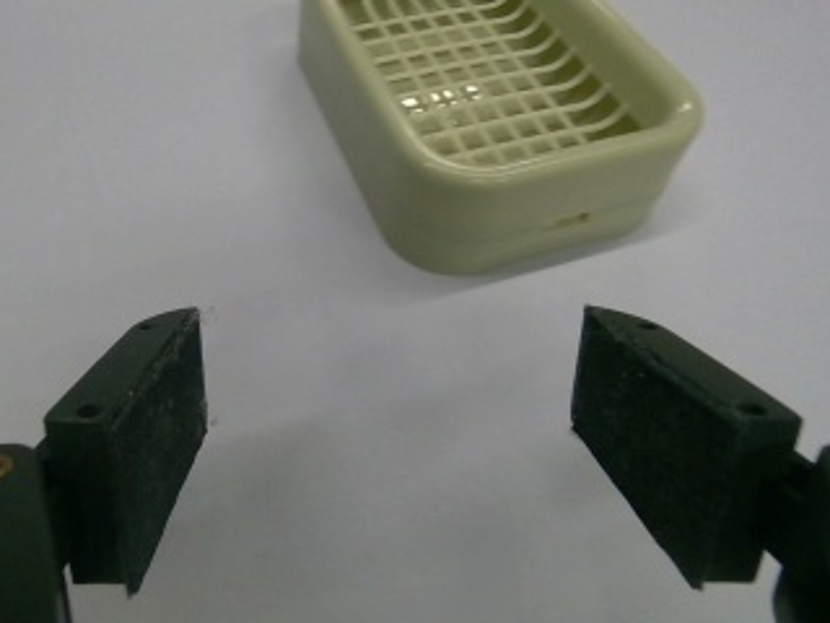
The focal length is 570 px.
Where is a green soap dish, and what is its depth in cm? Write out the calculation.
Location: (496, 123)
Endpoints: (333, 137), (696, 137)
Size in the image = 696 − 333 = 363 px
Real size ≈ 10.1 cm
Depth = focal length × real size / size in the image = 570 × 10.1 / 363 = 15.9 cm
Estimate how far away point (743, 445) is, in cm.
6.6
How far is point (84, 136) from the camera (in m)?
0.183
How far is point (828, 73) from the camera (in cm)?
20.6
